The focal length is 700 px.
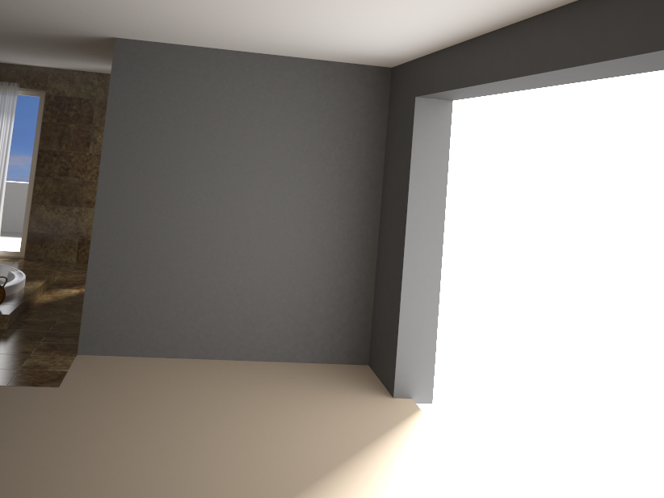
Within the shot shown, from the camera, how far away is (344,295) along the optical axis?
6.09m

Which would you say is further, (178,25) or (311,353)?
(311,353)

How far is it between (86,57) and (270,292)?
11.2ft

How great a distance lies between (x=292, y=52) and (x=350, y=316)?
225cm

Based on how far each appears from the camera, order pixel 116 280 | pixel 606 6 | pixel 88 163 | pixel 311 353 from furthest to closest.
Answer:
1. pixel 88 163
2. pixel 311 353
3. pixel 116 280
4. pixel 606 6

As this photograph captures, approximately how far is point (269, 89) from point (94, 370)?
2.49m

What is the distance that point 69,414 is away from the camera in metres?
4.63

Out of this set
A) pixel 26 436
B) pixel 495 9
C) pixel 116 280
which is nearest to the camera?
pixel 495 9

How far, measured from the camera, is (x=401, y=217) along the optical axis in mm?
5430

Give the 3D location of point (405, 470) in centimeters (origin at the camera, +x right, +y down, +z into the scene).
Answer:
(41, 120, 434)

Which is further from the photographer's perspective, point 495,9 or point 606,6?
point 495,9

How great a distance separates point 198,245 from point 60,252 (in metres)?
4.24

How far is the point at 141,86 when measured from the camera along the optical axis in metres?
5.50

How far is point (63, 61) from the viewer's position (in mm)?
7869

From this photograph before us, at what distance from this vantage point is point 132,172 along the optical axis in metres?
5.60

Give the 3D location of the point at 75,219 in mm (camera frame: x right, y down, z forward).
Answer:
(-3341, -382, 9235)

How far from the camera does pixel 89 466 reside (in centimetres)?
402

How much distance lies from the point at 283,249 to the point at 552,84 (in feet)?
9.49

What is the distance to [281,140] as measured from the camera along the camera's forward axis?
19.0ft

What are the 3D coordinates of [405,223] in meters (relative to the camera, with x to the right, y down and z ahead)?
(0.55, -0.19, 5.35)

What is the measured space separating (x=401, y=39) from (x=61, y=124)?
6.13m

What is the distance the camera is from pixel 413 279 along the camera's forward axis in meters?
5.39
